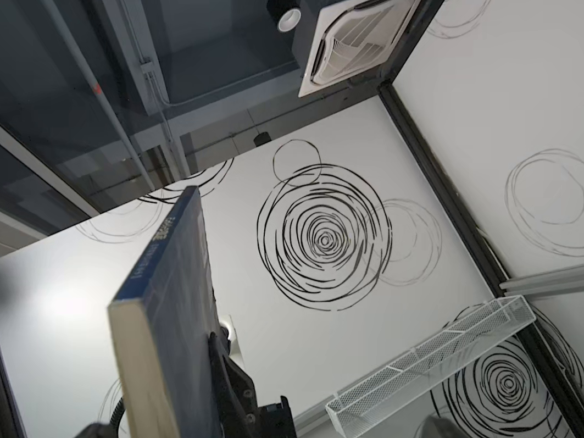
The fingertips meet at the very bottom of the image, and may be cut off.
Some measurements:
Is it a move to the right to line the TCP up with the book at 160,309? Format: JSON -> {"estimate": false}
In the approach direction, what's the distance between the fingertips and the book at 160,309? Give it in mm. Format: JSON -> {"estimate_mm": 28}
